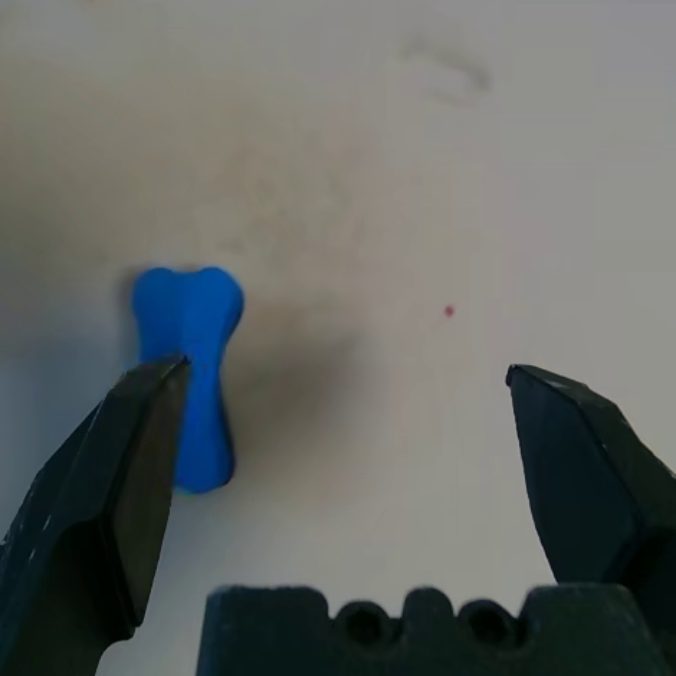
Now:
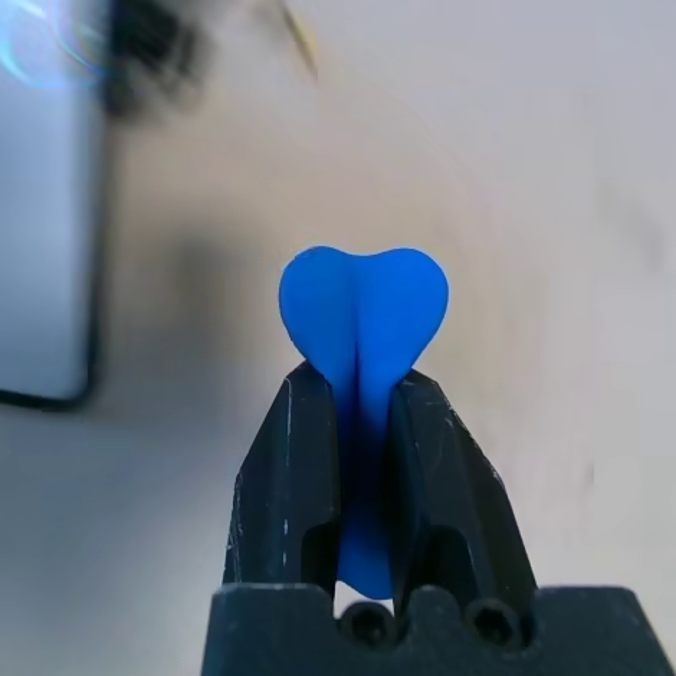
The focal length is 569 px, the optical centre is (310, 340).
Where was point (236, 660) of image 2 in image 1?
on the gripper
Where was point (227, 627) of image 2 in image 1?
on the gripper
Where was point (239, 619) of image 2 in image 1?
on the gripper
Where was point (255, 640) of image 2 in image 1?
on the gripper
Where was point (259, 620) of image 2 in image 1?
on the gripper
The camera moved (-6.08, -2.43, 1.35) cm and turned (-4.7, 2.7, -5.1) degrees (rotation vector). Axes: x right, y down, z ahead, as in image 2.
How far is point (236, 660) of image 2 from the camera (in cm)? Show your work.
In image 1: it moves with the camera, so can't triangulate
Depth ≈ 5.5 cm
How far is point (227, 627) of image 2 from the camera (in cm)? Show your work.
In image 1: it moves with the camera, so can't triangulate
Depth ≈ 5.7 cm
